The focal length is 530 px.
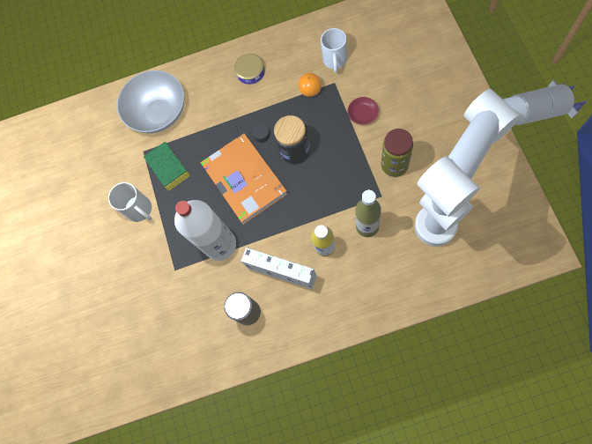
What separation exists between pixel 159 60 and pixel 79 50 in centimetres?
43.1

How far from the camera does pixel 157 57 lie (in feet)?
8.447

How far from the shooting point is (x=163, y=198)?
1453 millimetres

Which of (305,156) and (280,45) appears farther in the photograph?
(280,45)

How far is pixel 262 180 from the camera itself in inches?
55.44

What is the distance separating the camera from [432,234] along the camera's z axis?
1302mm

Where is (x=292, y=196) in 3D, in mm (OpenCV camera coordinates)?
(-8, -68, 1411)

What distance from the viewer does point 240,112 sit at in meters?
1.504

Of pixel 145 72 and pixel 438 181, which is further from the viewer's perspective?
pixel 145 72

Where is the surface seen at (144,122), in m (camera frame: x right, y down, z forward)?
(-0.439, -0.289, 1.524)

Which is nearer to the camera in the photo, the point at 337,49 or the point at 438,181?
the point at 438,181

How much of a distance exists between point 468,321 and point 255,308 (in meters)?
1.120

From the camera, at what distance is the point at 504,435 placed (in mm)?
1917

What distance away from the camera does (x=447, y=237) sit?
4.250 ft

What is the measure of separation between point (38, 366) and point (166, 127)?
70.8 centimetres

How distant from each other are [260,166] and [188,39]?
1.448 m

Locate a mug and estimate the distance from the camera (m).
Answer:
(126, 197), 1.439 m

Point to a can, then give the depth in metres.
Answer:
(249, 69), 1.501 metres

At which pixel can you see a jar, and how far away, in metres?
(396,152), 1.254 metres

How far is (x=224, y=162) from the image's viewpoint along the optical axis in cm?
143.7
